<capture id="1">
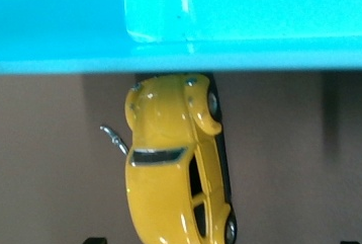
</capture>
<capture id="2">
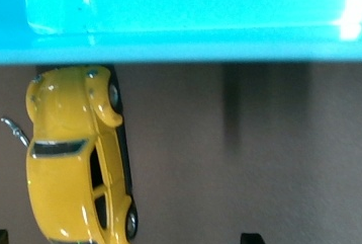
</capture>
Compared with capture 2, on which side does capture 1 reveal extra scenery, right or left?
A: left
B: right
A

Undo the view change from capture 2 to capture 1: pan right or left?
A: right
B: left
A

